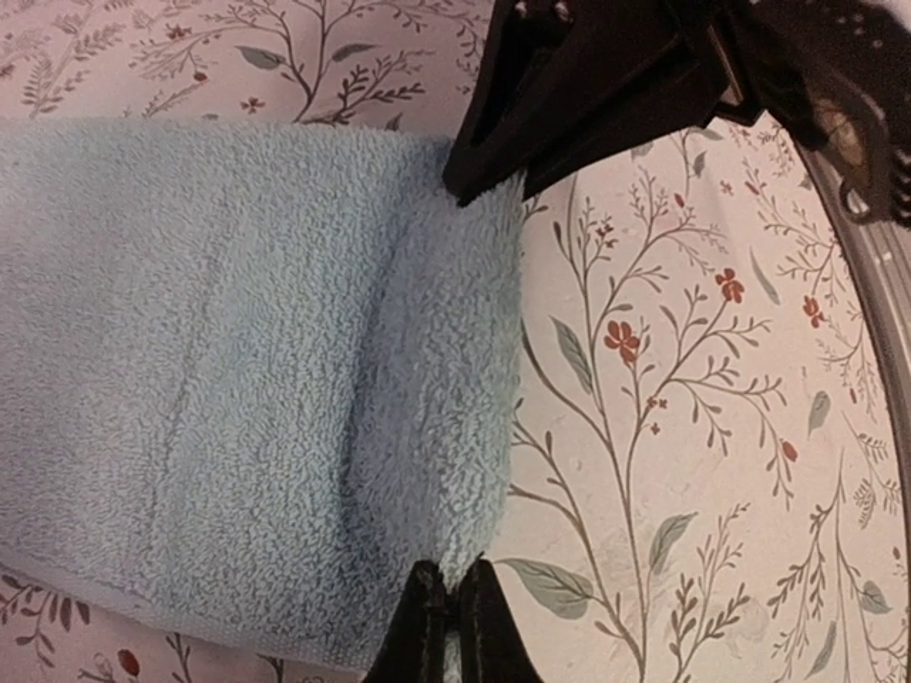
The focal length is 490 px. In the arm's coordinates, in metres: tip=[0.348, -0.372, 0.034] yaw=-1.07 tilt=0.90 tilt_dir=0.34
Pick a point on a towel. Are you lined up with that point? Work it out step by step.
Towel: at (261, 327)
Where the gripper would land, going straight down: (429, 572)
Gap right in the image: about -0.051 m
Gap up in the image: about 0.063 m
Image right, in the arm's axes = (cos(yaw), sin(yaw)) = (cos(-1.07), sin(-1.07)) = (0.480, -0.877)
Image up, in the arm's axes = (-sin(yaw), cos(yaw)) = (0.877, 0.480)
Move = gap right * image right + gap up * image up = -0.051 * (0.480, -0.877) + 0.063 * (0.877, 0.480) = (0.031, 0.075) m
New position = tip + move = (0.348, -0.372) + (0.031, 0.075) = (0.379, -0.297) m
Length of the move = sqrt(0.031^2 + 0.075^2) = 0.081 m
Lined up (within 0.02 m)? 0.081 >= 0.02, so no
